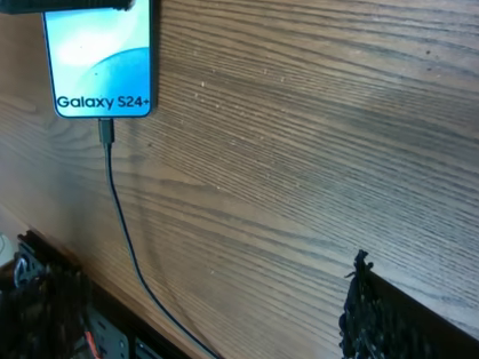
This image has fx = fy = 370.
Seen from the camera, the phone lies at a depth of 28cm.
To be in line with the phone, the fingertips should slide 9cm left.
To point straight at the phone, the robot's hand shifts in its camera picture up.
